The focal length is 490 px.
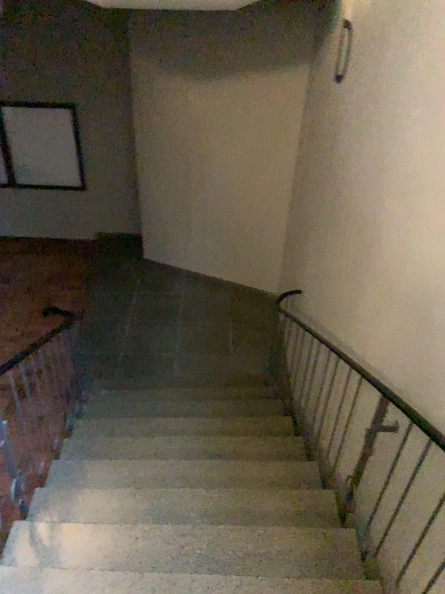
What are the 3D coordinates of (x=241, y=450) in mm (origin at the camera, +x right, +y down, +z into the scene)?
(126, 1035, 3205)

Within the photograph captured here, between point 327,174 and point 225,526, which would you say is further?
point 327,174

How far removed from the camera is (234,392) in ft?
14.7

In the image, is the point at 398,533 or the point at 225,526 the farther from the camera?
the point at 225,526

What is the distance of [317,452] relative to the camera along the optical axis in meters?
3.22

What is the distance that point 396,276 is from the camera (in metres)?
2.32

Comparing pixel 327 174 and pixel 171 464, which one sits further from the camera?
pixel 327 174

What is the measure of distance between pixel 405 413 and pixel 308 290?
204 centimetres

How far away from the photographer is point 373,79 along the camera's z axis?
106 inches

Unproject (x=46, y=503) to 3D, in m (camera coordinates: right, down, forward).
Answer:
(-0.89, 1.08, 2.52)

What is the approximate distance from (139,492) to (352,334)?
4.87 ft

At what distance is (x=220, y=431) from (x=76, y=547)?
146 cm

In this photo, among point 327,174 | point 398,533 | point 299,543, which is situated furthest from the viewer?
point 327,174

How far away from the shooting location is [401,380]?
223 cm

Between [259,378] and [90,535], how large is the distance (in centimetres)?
288

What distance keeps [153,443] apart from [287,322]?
1.78 meters

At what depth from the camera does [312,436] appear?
3.50m

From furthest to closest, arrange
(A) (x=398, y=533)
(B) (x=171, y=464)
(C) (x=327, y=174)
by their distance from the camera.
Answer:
1. (C) (x=327, y=174)
2. (B) (x=171, y=464)
3. (A) (x=398, y=533)

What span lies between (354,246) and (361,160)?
49 centimetres

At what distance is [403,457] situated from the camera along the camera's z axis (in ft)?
6.90

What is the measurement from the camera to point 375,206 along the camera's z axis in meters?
2.58

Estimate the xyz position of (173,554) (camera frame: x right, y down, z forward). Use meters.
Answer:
(-0.21, 1.18, 2.21)

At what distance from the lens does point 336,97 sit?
3461mm
